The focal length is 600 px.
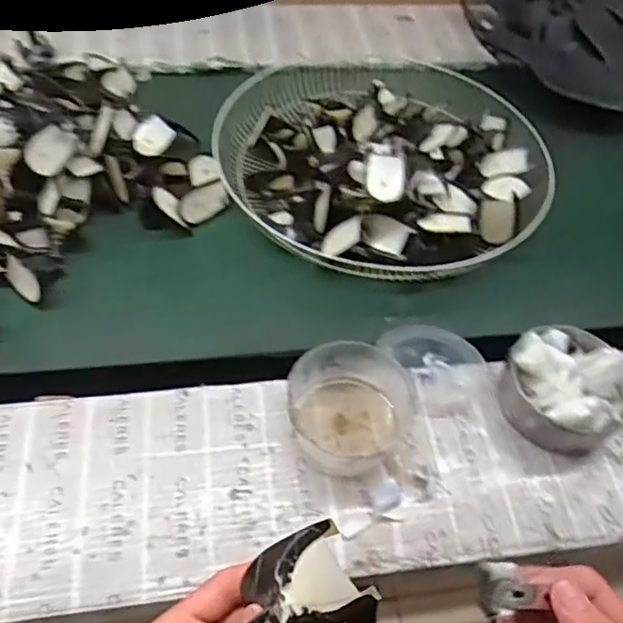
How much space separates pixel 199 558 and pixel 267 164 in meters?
0.517

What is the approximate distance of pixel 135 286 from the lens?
0.729 meters

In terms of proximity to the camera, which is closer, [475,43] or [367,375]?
[367,375]

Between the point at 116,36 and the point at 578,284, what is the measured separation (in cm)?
83.5

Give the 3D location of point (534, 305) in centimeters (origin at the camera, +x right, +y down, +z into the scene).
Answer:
(33.4, -0.9, 89.3)

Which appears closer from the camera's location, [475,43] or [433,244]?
[433,244]

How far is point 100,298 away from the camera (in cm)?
71.0

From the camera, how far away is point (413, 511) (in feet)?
1.816

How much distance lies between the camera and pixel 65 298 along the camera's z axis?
69.3 centimetres

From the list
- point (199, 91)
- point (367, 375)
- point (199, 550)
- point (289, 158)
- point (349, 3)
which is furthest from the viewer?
point (349, 3)

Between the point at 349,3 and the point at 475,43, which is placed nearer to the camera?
the point at 475,43

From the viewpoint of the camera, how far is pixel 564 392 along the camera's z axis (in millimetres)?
564

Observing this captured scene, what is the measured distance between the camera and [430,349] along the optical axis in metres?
0.658

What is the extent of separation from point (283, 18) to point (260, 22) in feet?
0.159

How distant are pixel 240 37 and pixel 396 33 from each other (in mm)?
292

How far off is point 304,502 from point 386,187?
1.207 ft

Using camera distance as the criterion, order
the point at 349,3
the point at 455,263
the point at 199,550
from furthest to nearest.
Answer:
the point at 349,3 > the point at 455,263 > the point at 199,550

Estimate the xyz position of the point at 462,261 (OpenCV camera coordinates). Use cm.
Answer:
(18.2, -6.1, 71.7)

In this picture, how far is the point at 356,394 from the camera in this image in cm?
60.7

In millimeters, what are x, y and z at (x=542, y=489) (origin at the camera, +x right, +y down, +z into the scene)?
(221, 170, 568)

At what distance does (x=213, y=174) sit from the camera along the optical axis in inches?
30.76

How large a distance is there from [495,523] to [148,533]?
1.023 ft

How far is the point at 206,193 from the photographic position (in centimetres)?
77.2
